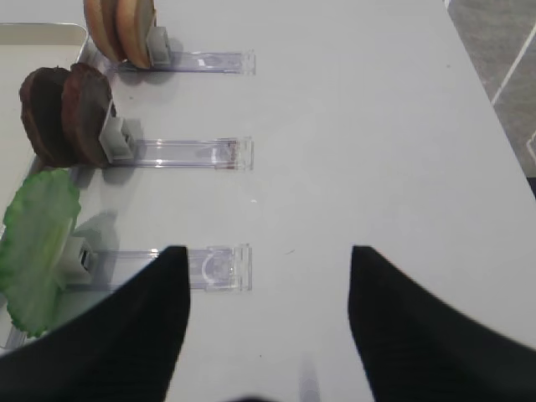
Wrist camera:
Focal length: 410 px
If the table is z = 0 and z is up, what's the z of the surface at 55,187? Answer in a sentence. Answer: Its height is 7.6 cm.
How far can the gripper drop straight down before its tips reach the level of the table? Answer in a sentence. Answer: The tips are 20.5 cm up.
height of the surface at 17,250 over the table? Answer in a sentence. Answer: It's 9.4 cm up.
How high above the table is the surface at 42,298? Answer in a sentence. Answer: Its height is 4.5 cm.
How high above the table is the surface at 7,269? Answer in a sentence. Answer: It's 9.4 cm up.
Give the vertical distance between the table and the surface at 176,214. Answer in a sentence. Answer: Its height is 0.0 cm.
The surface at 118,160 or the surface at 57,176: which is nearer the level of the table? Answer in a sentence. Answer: The surface at 118,160 is lower.
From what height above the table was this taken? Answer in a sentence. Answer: It's 31.9 cm up.
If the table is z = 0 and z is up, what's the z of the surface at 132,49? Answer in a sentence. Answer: Its height is 4.7 cm.
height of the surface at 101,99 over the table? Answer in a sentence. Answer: Its height is 5.6 cm.
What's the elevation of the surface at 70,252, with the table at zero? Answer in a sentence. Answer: Its height is 4.4 cm.
